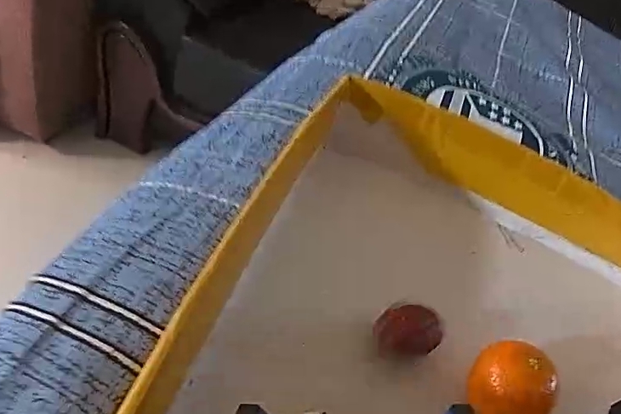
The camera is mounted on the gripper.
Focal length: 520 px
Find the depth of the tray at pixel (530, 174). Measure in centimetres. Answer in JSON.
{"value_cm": 24.9}
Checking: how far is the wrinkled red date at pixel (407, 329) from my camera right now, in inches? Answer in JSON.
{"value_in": 7.4}
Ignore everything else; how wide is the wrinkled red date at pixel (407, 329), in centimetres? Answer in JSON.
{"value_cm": 2.7}
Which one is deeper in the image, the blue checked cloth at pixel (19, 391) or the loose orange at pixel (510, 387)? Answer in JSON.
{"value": "loose orange"}
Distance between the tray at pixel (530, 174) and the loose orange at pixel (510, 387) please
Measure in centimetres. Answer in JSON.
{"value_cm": 12.2}
